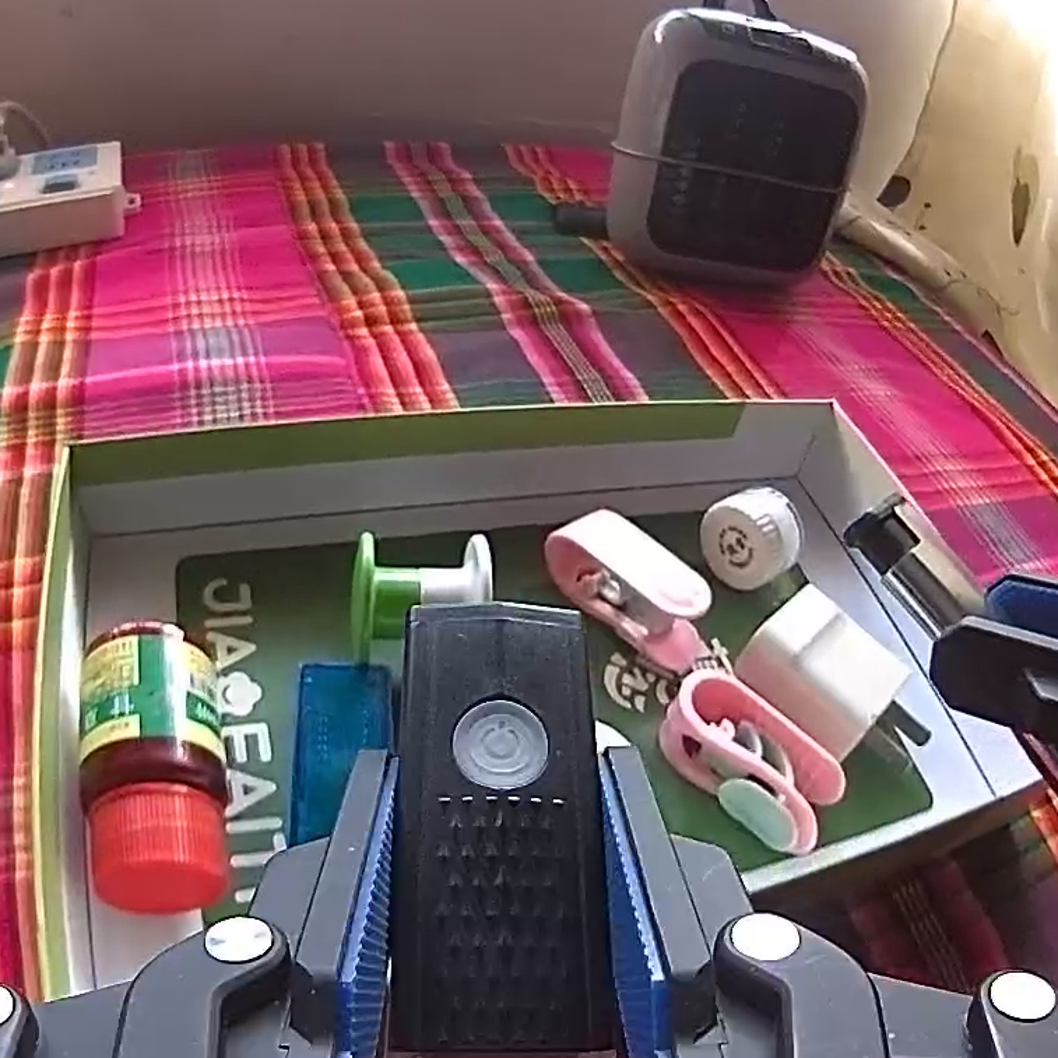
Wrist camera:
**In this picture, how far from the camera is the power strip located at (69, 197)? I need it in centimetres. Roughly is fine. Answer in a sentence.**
It's about 34 cm away.

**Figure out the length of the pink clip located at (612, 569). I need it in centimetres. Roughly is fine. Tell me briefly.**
Around 5 cm, longest side.

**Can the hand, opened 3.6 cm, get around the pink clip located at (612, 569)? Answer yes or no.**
Yes.

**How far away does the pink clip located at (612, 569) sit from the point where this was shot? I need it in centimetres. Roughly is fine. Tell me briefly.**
About 22 cm.

